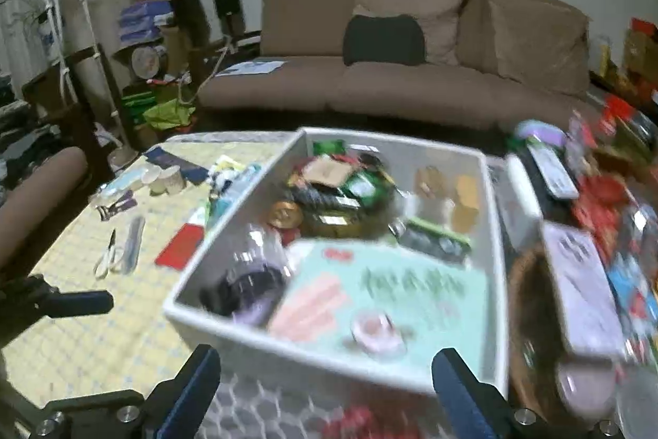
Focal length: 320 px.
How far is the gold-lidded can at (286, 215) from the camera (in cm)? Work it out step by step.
Real size ≈ 4.6 cm
Edges: (268, 215), (302, 215)
Size in pixels = 302 − 268 = 34 px
Depth = focal length × real size ÷ size in pixels = 320 × 4.6 ÷ 34 = 43.3 cm
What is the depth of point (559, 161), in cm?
38.2
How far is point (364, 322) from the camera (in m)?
0.294
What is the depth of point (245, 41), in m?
1.538
